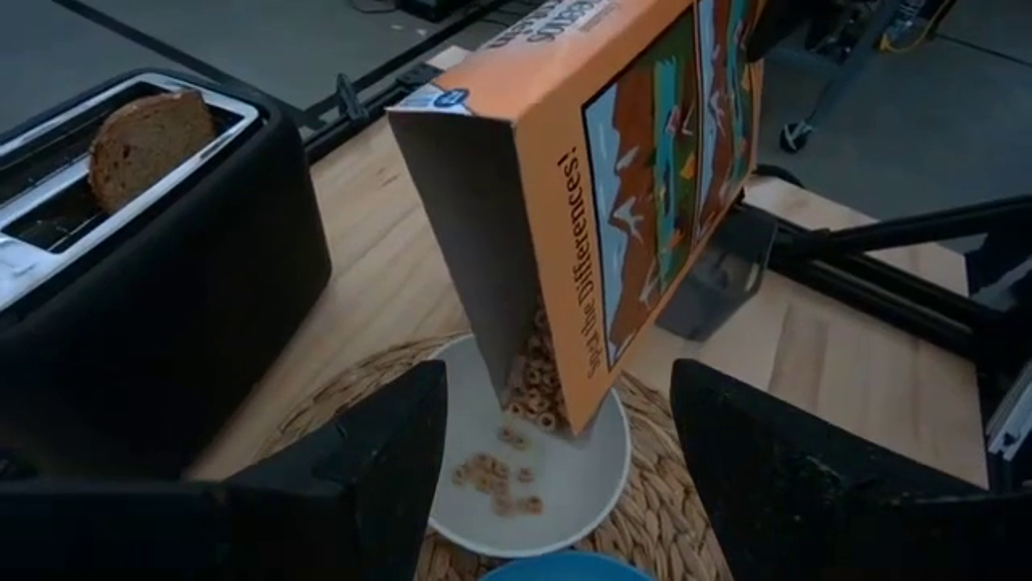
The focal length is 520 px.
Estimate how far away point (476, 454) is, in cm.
38.1
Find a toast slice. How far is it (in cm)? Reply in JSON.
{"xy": [158, 129], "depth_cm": 30.5}
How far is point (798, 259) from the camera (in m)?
0.57
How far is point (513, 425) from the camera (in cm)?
39.8
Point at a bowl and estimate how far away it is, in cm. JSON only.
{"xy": [582, 467], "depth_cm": 36.1}
